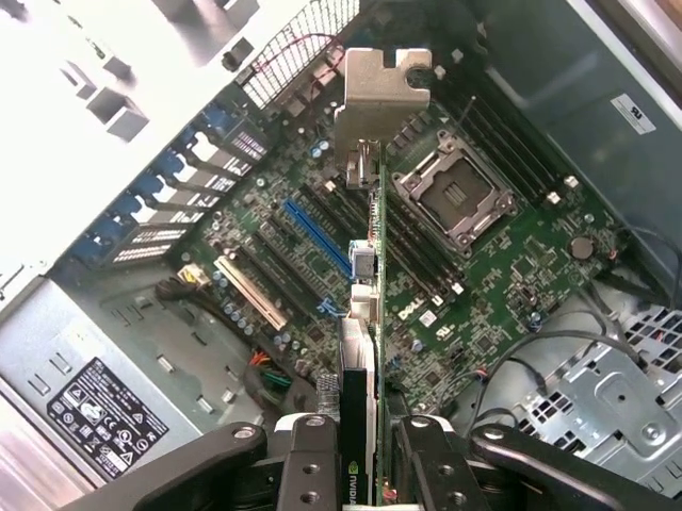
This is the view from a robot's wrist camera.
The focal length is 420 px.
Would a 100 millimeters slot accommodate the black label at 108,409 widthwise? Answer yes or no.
Yes.
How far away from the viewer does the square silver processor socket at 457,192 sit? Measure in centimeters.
37.7 centimeters.
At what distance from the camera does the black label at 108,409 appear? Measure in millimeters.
256 millimeters.
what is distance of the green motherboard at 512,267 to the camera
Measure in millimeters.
383 millimeters.
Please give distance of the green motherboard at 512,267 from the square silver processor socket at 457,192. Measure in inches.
3.4 inches.
